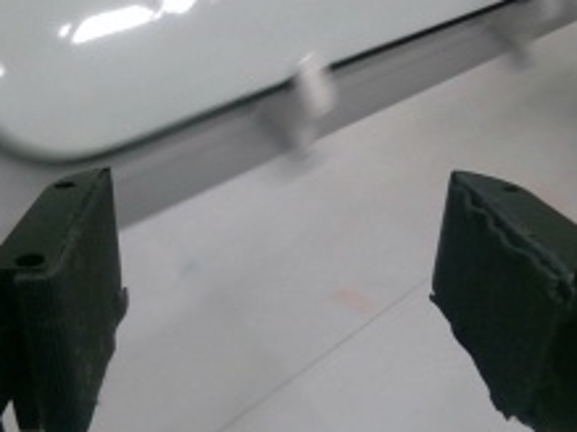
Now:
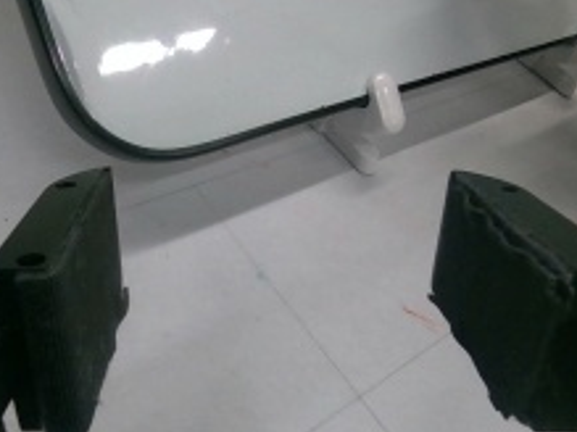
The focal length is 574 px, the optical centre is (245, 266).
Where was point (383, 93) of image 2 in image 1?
[310, 75]
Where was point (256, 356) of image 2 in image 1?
[183, 350]
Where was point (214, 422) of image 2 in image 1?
[138, 419]
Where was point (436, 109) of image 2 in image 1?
[377, 81]
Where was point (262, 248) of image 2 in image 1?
[192, 239]
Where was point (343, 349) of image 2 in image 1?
[272, 337]
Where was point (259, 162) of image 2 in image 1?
[193, 148]
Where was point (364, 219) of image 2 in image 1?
[301, 202]
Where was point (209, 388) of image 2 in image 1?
[134, 385]
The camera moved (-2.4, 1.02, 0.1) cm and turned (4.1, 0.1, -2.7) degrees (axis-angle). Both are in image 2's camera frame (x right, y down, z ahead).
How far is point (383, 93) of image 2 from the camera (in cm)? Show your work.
Match in image 1: (310, 75)
Lens distortion: small
With the camera's turn undone = (310, 75) rotated by (-4.1, -0.1, 2.7) degrees = (315, 123)
Parallax in x = 315 - 383 = -68 px
Pixels from centre = 315 - 245 = 70 px
Depth = (focal length × move right - pixels from centre × move ahead) / parallax = (574 × (-2.4) - 70 × 0.1) / (-68) = (-1377.6 - 7) / (-68) = -1384.6 / (-68) = 20.4 cm
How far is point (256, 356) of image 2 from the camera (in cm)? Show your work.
Match in image 1: (183, 350)
Lens distortion: small
With the camera's turn undone = (183, 350) rotated by (-4.1, -0.1, 2.7) degrees = (176, 389)
Parallax in x = 176 - 256 = -80 px
Pixels from centre = 176 - 245 = -69 px
Depth = (focal length × move right - pixels from centre × move ahead) / parallax = (574 × (-2.4) - (-69) × 0.1) / (-80) = (-1377.6 - (-6.9)) / (-80) = -1370.7 / (-80) = 17.1 cm
